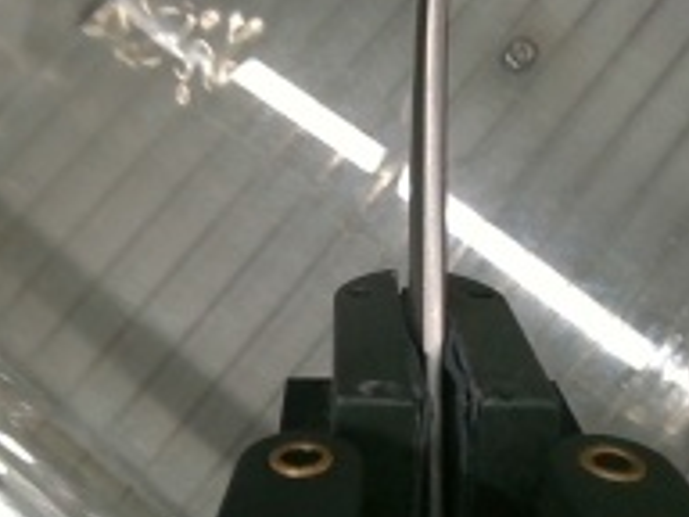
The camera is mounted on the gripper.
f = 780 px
Find the depth of pixel (342,148). Reply in plain English. -> It's about 15.9 centimeters away.
How far away from the viewer does pixel (558,5) sit? Reply in plain English. -> I'd estimate 16.4 centimeters.
Estimate how far pixel (1,385) lies from pixel (608,289) in the physical scene. Reply in plain English. -> About 12.0 centimeters.
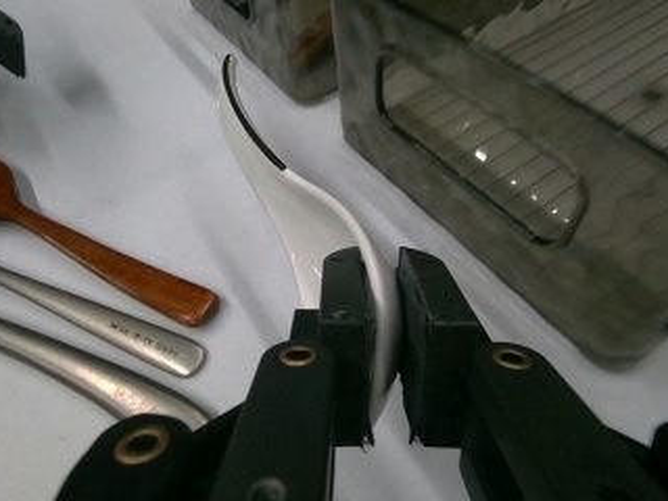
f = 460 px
Find the depth of pixel (654,230). Reply in plain English. -> It's about 10.0 centimeters away.
How far away from the viewer does pixel (34,136) sit? Reply in plain English. -> I'd estimate 24.2 centimeters.
Estimate how far pixel (633,270) lies from pixel (399,468) in the physical scene. Reply in plain English. -> About 8.3 centimeters.
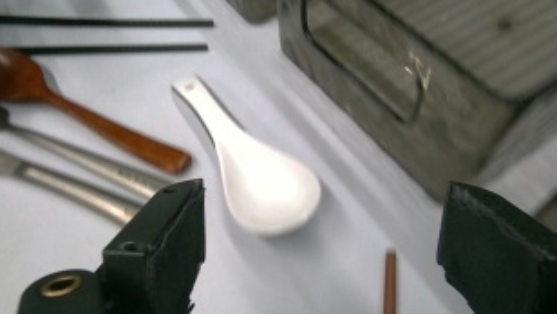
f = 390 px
Find the depth of pixel (489,313). Reply in plain English. -> It's about 7.8 centimeters away.
How far away from the viewer does pixel (192,230) sit? Reply in plain English. -> I'd estimate 9.0 centimeters.
Estimate how far pixel (489,313) lies from pixel (0,24) in the physical scene. Reply in plain English. -> About 36.7 centimeters.
